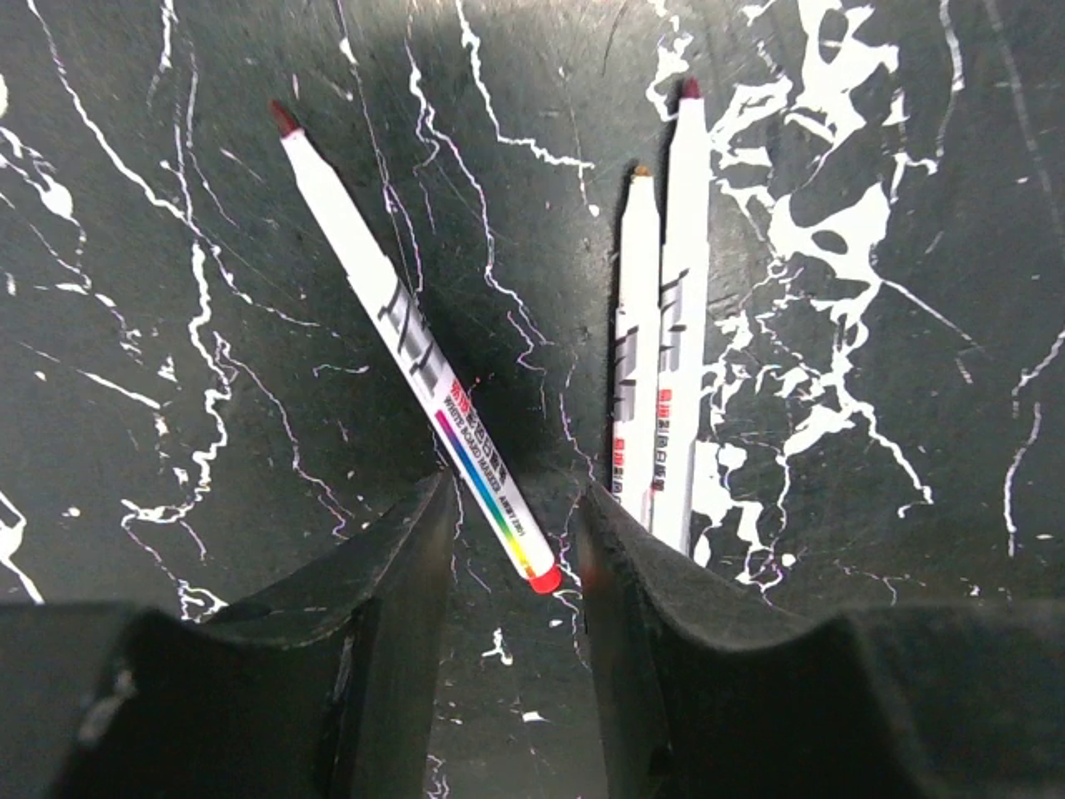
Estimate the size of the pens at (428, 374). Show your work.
Actual span: about 13.6 cm
Endpoints: (274, 102), (551, 590)
Span in pixels = sqrt((551 - 274)^2 + (590 - 102)^2) = 561 px
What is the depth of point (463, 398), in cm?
15.4
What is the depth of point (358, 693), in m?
0.069
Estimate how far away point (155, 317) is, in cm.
14.7
